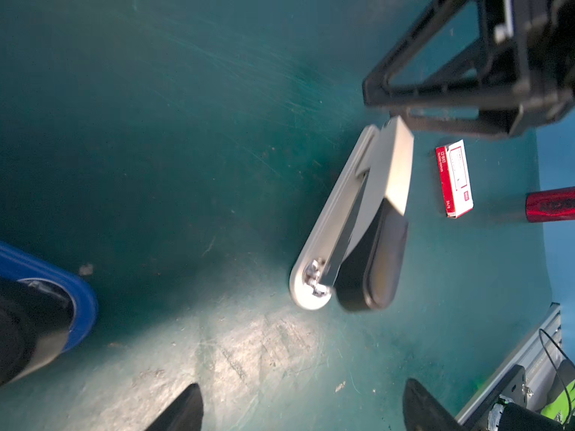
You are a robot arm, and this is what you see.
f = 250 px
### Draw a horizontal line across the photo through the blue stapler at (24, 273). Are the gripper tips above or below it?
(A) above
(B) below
B

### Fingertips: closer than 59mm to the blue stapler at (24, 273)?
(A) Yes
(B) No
B

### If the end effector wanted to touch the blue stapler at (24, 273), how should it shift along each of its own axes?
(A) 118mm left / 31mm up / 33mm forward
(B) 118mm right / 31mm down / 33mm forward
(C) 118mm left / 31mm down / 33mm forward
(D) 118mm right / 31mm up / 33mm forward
A

